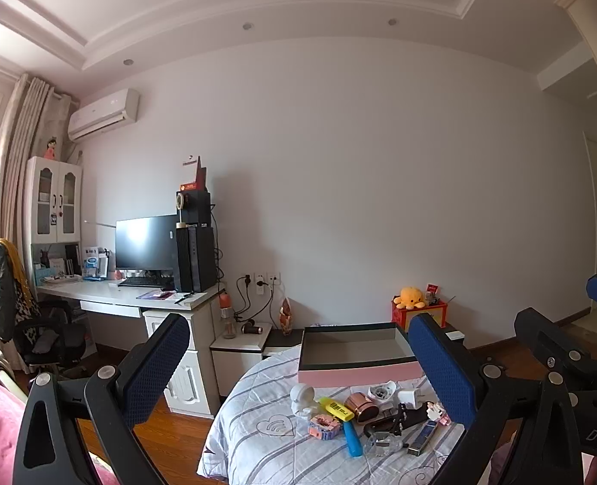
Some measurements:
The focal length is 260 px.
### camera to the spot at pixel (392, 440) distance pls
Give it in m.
0.30 meters

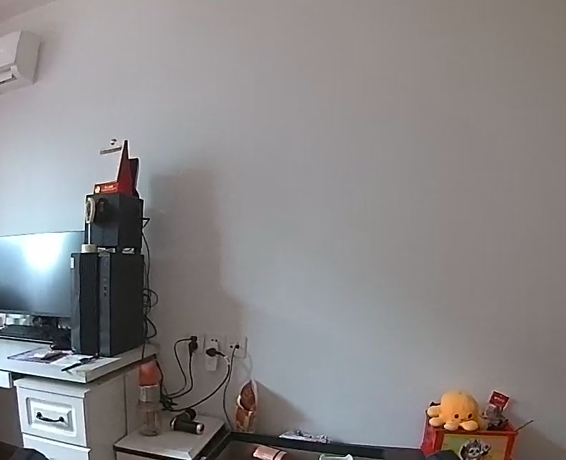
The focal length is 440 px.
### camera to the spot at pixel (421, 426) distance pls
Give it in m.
1.53 meters

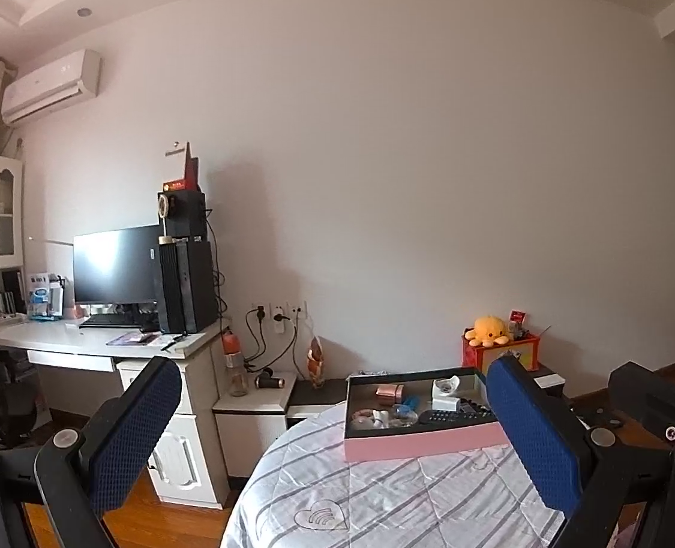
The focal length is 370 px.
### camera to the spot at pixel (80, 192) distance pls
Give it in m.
1.71 meters

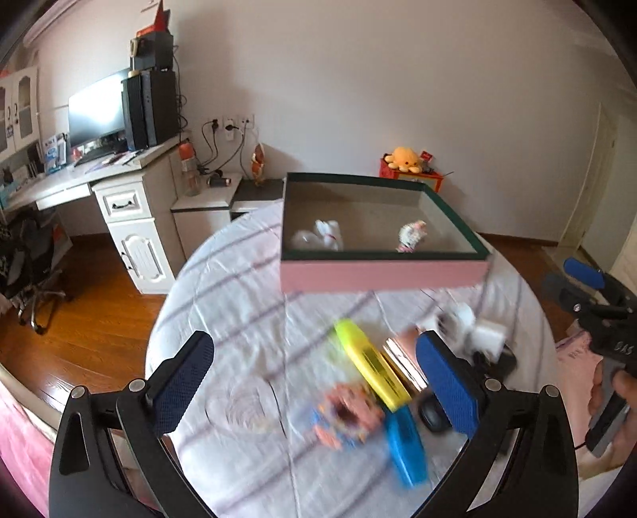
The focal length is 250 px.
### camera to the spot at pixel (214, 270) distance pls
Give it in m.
0.30 meters

